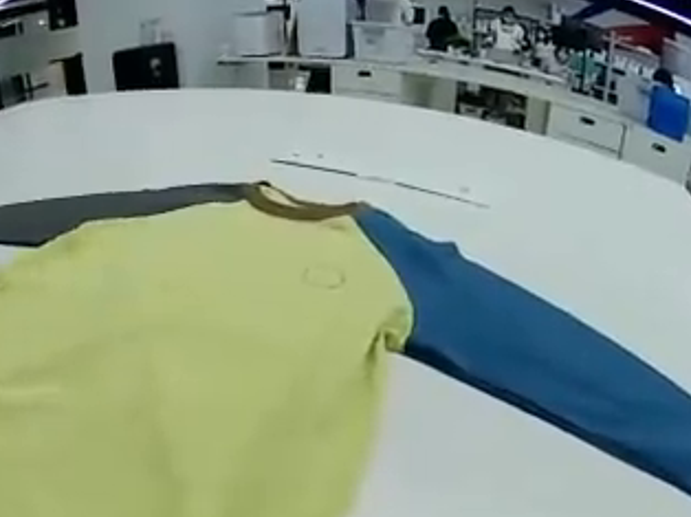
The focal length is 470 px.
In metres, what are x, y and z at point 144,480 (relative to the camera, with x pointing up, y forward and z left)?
(-0.102, 0.180, 0.090)

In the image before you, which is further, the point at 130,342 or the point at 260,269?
the point at 260,269

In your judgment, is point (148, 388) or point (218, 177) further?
point (218, 177)

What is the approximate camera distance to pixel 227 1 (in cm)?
285.6

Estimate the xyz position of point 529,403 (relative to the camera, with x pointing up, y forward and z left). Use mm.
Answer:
(-79, 251, -112)

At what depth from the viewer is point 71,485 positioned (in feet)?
0.560

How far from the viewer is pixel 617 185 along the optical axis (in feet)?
2.414

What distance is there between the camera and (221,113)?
941 mm

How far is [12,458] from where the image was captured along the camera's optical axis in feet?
0.579

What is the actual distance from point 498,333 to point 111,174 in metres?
0.528

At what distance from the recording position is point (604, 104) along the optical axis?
8.267 ft

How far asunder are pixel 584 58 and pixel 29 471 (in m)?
5.925

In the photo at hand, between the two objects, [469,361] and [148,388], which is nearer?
[148,388]

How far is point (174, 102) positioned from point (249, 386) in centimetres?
106.9

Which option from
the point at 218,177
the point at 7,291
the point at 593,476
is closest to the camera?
the point at 593,476

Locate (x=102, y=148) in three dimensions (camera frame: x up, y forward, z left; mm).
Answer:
(208, 716, 408)

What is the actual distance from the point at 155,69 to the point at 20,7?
3.980 meters

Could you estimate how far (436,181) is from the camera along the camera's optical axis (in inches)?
23.20

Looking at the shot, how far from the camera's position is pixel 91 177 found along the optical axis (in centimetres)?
57.4

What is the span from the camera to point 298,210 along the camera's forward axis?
45.3 cm

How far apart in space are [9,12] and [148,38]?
376.2 cm

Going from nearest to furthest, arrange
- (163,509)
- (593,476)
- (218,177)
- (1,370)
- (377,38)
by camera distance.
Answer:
(163,509) < (593,476) < (1,370) < (218,177) < (377,38)

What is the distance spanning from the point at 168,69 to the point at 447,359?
279.1 centimetres
